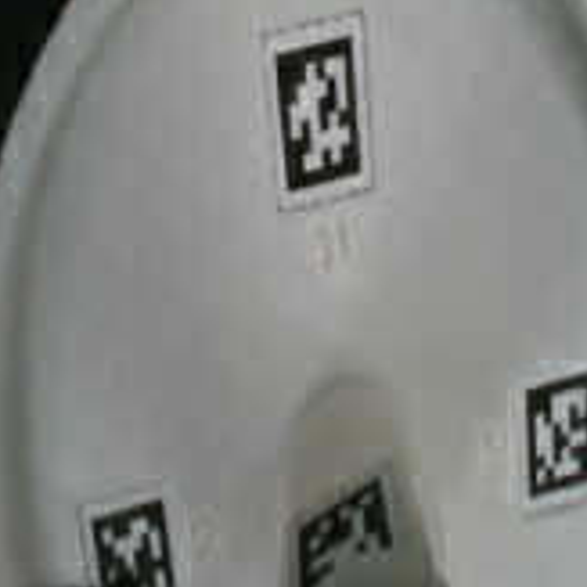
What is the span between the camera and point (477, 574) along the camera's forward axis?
166 mm

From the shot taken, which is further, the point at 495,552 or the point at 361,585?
the point at 495,552

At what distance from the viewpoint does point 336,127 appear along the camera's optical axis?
0.477 ft

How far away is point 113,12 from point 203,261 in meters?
0.04

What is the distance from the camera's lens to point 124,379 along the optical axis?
0.509 ft

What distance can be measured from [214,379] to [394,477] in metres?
0.05

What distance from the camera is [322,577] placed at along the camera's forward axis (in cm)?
11.1

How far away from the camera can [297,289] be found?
0.499 feet

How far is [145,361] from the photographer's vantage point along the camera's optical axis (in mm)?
154

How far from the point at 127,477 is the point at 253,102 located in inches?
2.65

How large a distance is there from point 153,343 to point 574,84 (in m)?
0.12

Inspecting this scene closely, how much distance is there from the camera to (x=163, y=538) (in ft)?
0.53

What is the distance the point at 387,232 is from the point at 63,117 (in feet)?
0.26

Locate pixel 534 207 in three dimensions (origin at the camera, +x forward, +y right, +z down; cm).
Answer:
(14.9, 6.5, -1.3)

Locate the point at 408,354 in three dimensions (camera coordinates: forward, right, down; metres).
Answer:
(0.155, 0.032, 0.010)

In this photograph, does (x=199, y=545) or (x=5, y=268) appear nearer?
(x=5, y=268)

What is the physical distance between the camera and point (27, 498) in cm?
15.8

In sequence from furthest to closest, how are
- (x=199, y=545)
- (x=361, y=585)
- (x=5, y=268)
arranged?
(x=199, y=545) > (x=5, y=268) > (x=361, y=585)

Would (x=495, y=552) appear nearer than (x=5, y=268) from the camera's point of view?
No

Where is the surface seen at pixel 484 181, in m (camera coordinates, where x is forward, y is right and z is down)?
(0.148, 0.051, -0.017)

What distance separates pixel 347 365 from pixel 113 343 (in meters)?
0.06

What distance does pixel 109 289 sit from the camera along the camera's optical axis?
5.95 inches

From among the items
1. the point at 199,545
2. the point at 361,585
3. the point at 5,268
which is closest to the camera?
the point at 361,585
